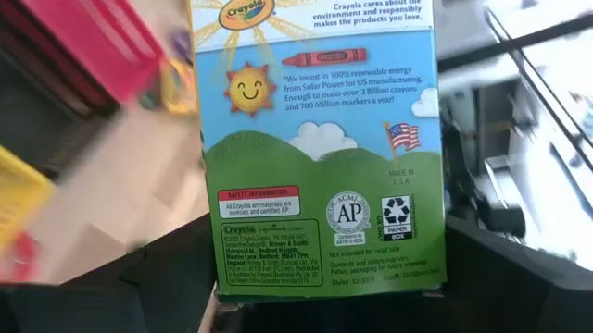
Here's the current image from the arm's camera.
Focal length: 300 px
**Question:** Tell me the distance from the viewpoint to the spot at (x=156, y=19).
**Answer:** 18.5 inches

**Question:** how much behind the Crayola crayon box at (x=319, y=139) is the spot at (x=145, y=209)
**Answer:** 11.8 inches

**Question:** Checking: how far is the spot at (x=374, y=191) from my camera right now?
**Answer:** 3.4 inches

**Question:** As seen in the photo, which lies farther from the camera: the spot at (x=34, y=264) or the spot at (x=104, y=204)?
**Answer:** The spot at (x=104, y=204)

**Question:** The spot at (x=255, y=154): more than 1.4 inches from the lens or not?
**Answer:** Yes

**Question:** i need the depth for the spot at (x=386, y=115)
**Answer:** 3.4 inches

